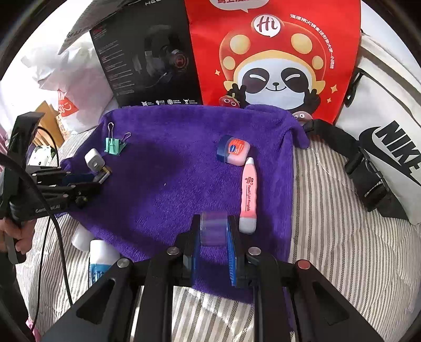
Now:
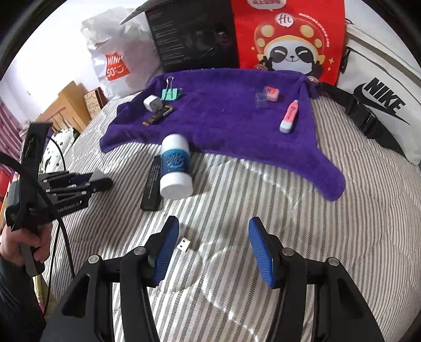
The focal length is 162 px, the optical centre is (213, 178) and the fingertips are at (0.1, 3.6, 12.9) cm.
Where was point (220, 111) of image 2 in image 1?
[162, 185]
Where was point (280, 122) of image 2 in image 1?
[238, 217]
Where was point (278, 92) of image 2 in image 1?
[247, 149]
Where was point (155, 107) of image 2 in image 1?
[96, 167]
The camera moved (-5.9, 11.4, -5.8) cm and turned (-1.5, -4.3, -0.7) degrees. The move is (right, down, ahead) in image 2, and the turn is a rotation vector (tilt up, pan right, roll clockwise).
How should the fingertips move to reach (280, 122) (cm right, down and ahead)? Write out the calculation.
In image 1: (238, 217)
Lens distortion: noticeable, but triangulation still works here
Corrected for the turn = (238, 217) rotated by (1.5, 4.3, 0.7) degrees = (250, 213)
Shift in y = 213 - 122 = 91 px
Pixels from centre = 213 - 178 = 35 px
Depth = (focal length · move down - pixels from centre · move ahead) / shift = (162 · 11.4 - 35 · (-5.8)) / 91 = (1846.8 - (-203)) / 91 = 2049.8 / 91 = 22.5 cm
Right of the camera ≈ 10.3 cm
Down from the camera ≈ -8.8 cm
Offset = (right, down, depth) - fingertips = (10.3, -8.8, 22.5) - (0.1, 3.6, 12.9) = (10.2, -12.4, 9.6) cm
If I closed now, would that point be between the fingertips? no
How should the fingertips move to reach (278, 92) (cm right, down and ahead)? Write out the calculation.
In image 1: (247, 149)
Lens distortion: too large to triangulate
Depth by eye ≈ 23.8 cm
Right of the camera ≈ 11.2 cm
Down from the camera ≈ -15.1 cm
Offset = (right, down, depth) - fingertips = (11.2, -15.1, 23.8) - (0.1, 3.6, 12.9) = (11.1, -18.7, 10.9) cm
If I closed now, would that point be between the fingertips? no
